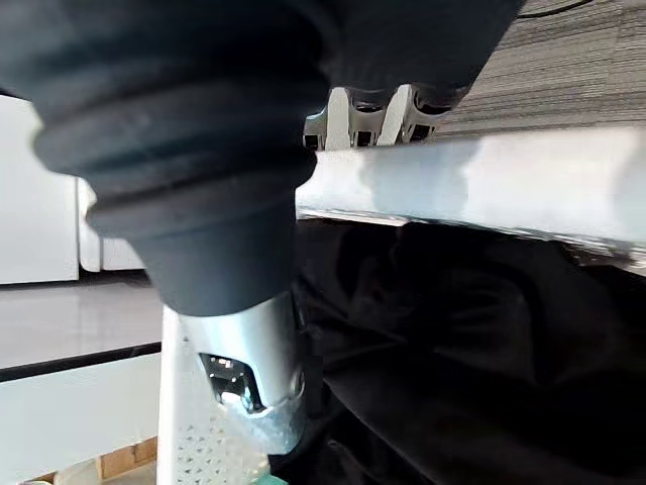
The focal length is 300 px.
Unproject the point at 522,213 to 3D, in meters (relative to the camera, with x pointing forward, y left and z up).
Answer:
(0.073, -0.049, 0.009)

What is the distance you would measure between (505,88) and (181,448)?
2.356ft

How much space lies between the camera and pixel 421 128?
5.78 inches

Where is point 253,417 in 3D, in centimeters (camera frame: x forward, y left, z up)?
(7.6, 1.6, -4.1)

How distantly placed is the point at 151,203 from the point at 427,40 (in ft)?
0.232

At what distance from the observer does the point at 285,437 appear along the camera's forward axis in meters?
0.084

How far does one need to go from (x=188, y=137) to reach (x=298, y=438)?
0.085 metres

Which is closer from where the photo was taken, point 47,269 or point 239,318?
point 239,318

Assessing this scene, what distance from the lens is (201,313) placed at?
2.36 inches

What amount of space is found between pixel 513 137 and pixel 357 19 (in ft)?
0.143

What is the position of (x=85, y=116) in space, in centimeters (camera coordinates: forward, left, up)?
(4.4, 3.4, 2.0)

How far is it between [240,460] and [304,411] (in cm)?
18.4

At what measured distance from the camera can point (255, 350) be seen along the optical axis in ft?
0.216

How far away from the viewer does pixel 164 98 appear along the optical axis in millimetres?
42

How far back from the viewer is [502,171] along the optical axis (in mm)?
71

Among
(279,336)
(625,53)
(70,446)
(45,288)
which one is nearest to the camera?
(279,336)

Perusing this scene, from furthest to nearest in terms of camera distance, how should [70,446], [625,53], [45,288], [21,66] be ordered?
[625,53] > [45,288] > [70,446] > [21,66]

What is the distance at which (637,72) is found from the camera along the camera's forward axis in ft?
1.398

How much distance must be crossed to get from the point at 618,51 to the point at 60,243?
803 millimetres

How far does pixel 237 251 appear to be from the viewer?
0.182ft

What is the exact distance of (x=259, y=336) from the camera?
2.54 inches

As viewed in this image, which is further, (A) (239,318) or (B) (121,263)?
(B) (121,263)

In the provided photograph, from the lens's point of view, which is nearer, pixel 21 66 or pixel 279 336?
pixel 21 66
